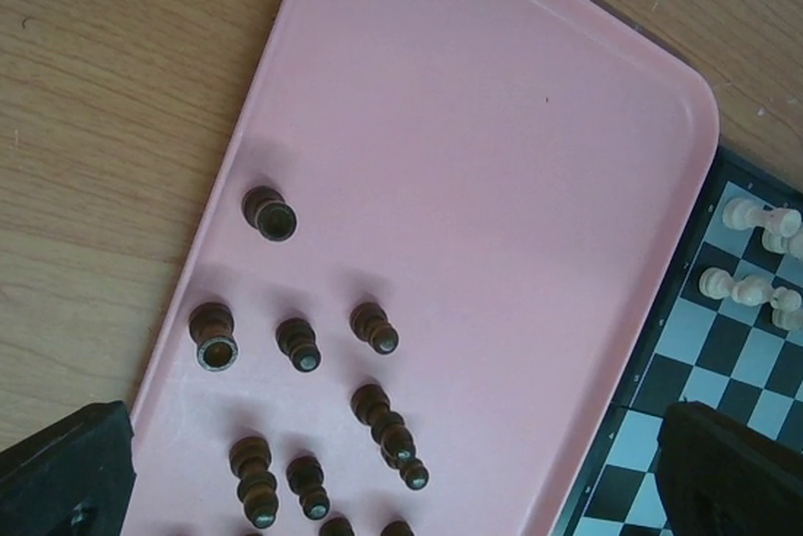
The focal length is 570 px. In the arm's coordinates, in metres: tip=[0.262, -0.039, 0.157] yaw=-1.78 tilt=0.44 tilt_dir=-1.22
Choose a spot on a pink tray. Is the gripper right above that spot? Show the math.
Pink tray: pixel (489, 157)
Going straight down, the gripper lands at: (262, 251)
Gap right in the picture ≈ 0.101 m
Gap up in the picture ≈ 0.035 m
Picture right, in the arm's axes = (cos(yaw), sin(yaw)) = (cos(-1.78), sin(-1.78)) = (-0.208, -0.978)
Picture up, in the arm's axes = (-sin(yaw), cos(yaw)) = (0.978, -0.208)
Move = gap right × picture right + gap up × picture up = 0.101 × (-0.208, -0.978) + 0.035 × (0.978, -0.208) = (0.013, -0.106) m
Target = tip + move = (0.262, -0.039) + (0.013, -0.106) = (0.275, -0.145) m
Distance to move = √(0.013² + (-0.106)²) = 0.107 m
Lined up (within 0.02 m)? 0.107 ≥ 0.02, so no
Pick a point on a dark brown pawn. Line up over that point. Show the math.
Dark brown pawn: pixel (248, 456)
Going straight down, the gripper lands at: (262, 251)
Gap right in the picture ≈ -0.010 m
Gap up in the picture ≈ -0.082 m
Picture right, in the arm's axes = (cos(yaw), sin(yaw)) = (cos(-1.78), sin(-1.78)) = (-0.208, -0.978)
Picture up, in the arm's axes = (-sin(yaw), cos(yaw)) = (0.978, -0.208)
Move = gap right × picture right + gap up × picture up = -0.010 × (-0.208, -0.978) + (-0.082) × (0.978, -0.208) = (-0.078, 0.027) m
Target = tip + move = (0.262, -0.039) + (-0.078, 0.027) = (0.184, -0.012) m
Distance to move = √((-0.078)² + 0.027²) = 0.083 m
Already lined up (within 0.02 m)? 0.083 ≥ 0.02, so no
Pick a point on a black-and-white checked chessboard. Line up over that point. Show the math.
Black-and-white checked chessboard: pixel (720, 354)
Going straight down, the gripper lands at: (262, 251)
Gap right in the picture ≈ 0.245 m
Gap up in the picture ≈ -0.078 m
Picture right, in the arm's axes = (cos(yaw), sin(yaw)) = (cos(-1.78), sin(-1.78)) = (-0.208, -0.978)
Picture up, in the arm's axes = (-sin(yaw), cos(yaw)) = (0.978, -0.208)
Move = gap right × picture right + gap up × picture up = 0.245 × (-0.208, -0.978) + (-0.078) × (0.978, -0.208) = (-0.127, -0.223) m
Target = tip + move = (0.262, -0.039) + (-0.127, -0.223) = (0.135, -0.262) m
Distance to move = √((-0.127)² + (-0.223)²) = 0.257 m
Already lined up (within 0.02 m)? 0.257 ≥ 0.02, so no
